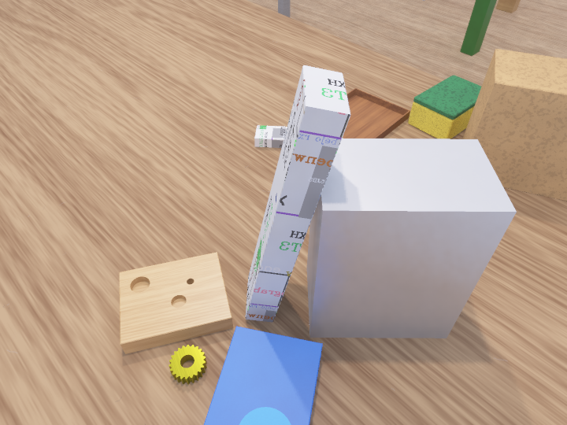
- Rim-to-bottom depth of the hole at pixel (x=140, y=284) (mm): 6 mm
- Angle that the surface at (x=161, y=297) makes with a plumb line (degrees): 90°
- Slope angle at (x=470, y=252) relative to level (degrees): 90°
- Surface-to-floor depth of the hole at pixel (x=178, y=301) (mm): 5 mm
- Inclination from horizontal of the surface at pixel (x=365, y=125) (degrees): 0°
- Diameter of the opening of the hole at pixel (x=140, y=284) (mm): 16 mm
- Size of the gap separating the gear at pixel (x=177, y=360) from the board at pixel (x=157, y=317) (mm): 10 mm
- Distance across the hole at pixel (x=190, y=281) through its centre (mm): 6 mm
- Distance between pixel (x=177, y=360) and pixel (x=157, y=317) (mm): 37 mm
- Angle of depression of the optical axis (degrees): 45°
